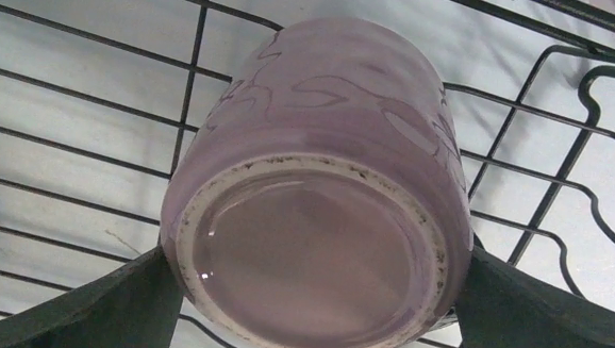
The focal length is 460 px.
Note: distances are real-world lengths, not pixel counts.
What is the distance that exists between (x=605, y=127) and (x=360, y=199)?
0.576ft

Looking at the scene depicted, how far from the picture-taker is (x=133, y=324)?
0.106 metres

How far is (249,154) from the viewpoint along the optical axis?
10.1 centimetres

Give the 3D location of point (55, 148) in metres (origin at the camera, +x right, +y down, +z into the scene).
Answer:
(-0.118, -0.012, 0.219)

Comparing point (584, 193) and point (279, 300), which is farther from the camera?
point (584, 193)

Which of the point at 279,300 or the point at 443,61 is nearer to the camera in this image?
the point at 279,300

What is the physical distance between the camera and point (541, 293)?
96 mm

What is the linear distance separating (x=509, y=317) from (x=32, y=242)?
233 mm

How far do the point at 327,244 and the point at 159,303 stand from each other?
1.96 inches

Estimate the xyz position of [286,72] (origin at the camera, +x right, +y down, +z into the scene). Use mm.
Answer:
(-5, -27, 126)

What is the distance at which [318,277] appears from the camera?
0.382 feet

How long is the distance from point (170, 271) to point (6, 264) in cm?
16.6

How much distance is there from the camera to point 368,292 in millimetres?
117

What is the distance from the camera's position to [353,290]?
0.117 meters

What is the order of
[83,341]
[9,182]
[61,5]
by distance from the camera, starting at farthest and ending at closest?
[9,182], [61,5], [83,341]

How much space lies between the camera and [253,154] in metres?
0.101

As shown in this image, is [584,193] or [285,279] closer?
[285,279]

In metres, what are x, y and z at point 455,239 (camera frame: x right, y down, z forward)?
(0.036, 0.016, 0.108)

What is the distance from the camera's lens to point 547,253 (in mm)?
239

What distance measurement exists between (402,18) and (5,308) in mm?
259

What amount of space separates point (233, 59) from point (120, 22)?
1.91 inches

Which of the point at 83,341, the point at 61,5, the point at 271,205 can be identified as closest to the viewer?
the point at 83,341

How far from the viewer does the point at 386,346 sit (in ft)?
0.416
